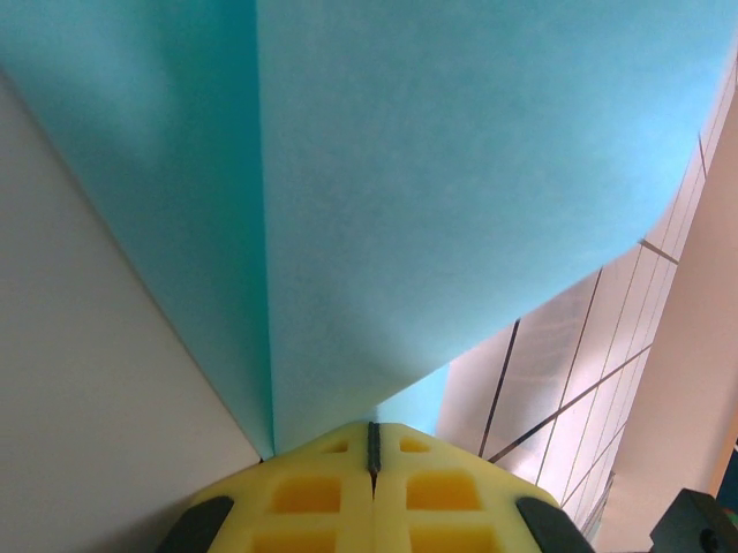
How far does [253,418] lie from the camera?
0.07 m

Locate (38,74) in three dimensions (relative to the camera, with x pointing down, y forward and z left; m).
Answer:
(-0.018, 0.041, 0.030)

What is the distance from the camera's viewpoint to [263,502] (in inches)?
2.51

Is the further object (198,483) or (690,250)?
(690,250)

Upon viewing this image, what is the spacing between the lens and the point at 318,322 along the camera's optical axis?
7.8 centimetres

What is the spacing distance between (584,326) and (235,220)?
216 millimetres

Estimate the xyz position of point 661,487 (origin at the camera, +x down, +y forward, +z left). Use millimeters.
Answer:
(281, 608, -397)

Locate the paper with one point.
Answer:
(461, 173)

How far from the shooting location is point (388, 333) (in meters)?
0.09

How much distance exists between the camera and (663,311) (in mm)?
591

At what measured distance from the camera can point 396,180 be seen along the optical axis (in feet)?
0.26

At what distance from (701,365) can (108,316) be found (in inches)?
27.52

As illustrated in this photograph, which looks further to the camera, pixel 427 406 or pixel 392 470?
pixel 427 406

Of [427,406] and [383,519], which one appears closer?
[383,519]

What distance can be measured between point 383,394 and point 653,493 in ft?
2.29

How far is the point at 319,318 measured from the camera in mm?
78

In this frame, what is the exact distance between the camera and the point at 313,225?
0.07 meters
